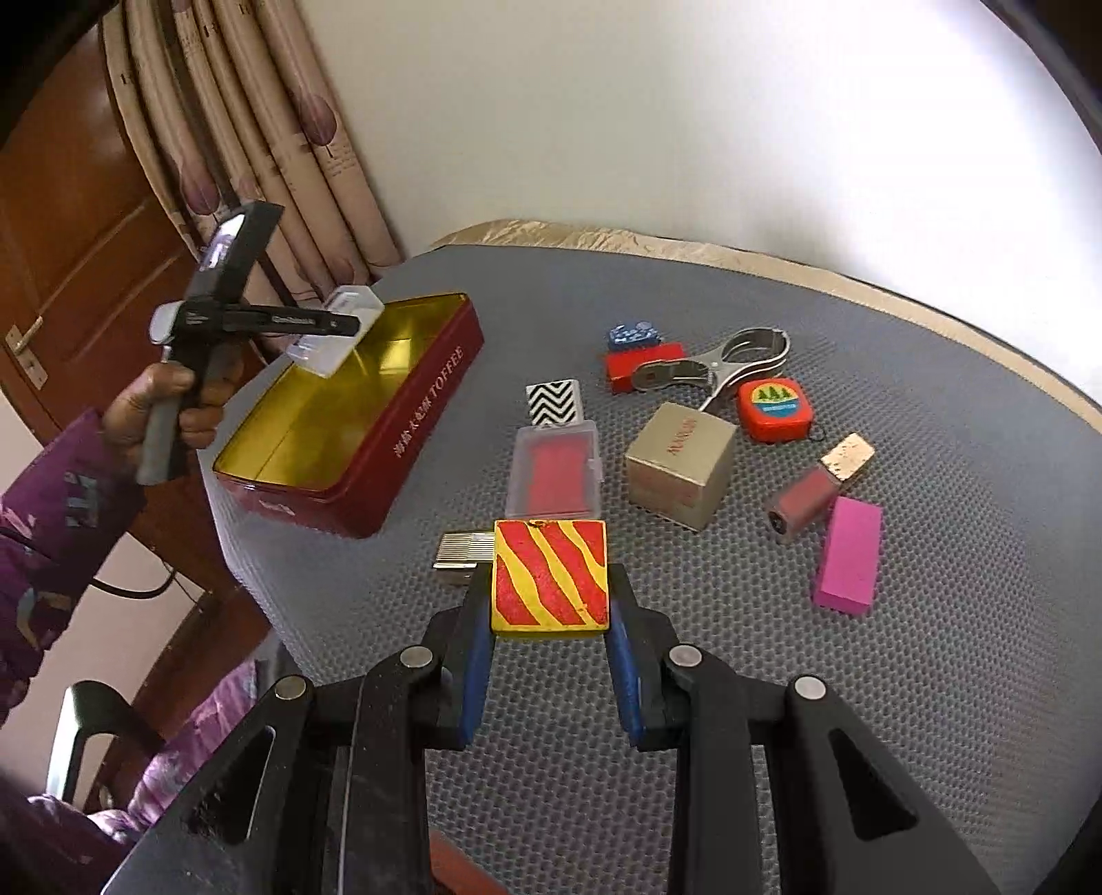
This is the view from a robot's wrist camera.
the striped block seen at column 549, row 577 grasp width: 0.028 m
